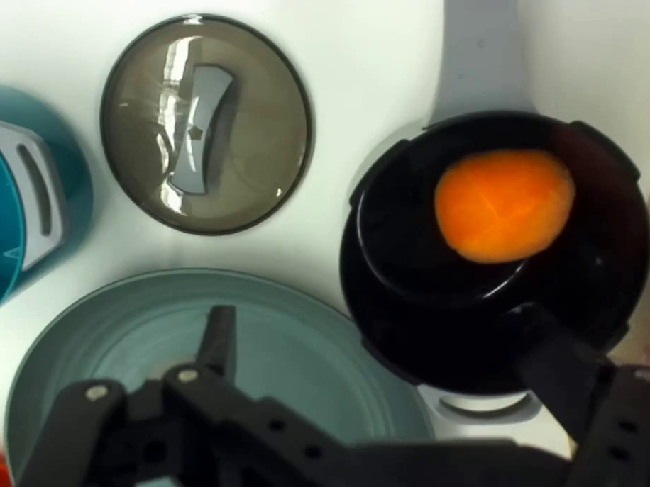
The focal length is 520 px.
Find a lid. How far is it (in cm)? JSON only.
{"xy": [206, 126], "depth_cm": 25.8}
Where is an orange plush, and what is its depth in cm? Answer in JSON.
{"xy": [506, 188], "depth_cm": 22.5}
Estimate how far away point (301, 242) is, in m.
0.290
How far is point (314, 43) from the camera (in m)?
0.259
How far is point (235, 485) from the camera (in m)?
0.098
